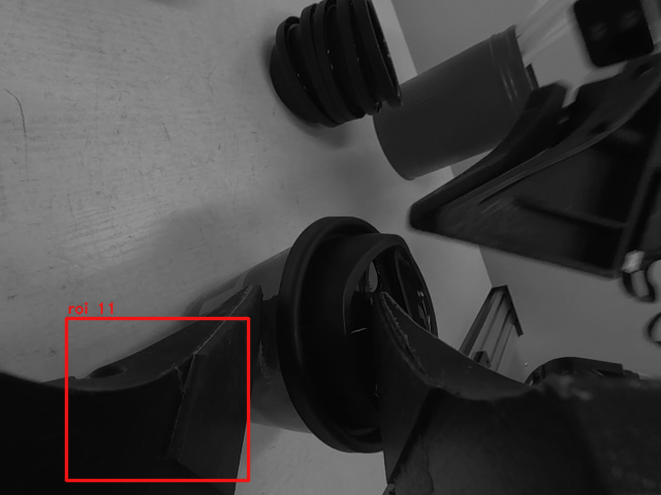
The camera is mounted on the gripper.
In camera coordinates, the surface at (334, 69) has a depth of 0.286 meters.
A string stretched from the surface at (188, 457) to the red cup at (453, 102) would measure 0.403 meters.
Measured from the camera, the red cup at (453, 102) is 0.399 meters away.
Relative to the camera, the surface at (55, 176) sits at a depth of 0.171 meters.
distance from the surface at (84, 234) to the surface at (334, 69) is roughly 0.198 meters
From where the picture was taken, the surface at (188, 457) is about 0.076 meters away.
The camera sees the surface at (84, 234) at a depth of 0.175 meters.
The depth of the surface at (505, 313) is 0.674 meters.
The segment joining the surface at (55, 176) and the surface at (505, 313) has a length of 0.663 meters.
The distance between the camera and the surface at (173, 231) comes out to 0.211 meters.
